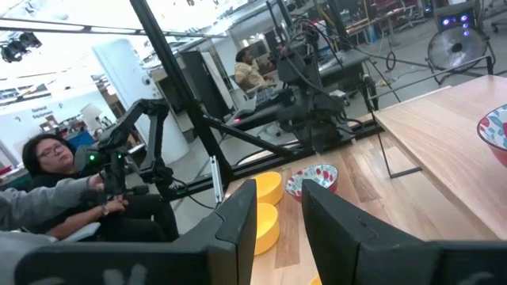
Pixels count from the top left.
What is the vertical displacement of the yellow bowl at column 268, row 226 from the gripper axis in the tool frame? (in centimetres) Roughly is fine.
Go 27 centimeters down.
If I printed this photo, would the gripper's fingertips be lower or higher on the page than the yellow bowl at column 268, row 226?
In the photo, the gripper's fingertips appear higher than the yellow bowl at column 268, row 226.
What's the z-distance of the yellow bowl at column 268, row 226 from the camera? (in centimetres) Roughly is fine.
Depth: 49 centimeters.
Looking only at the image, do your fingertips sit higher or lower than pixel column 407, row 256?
The fingertips are higher in the image.
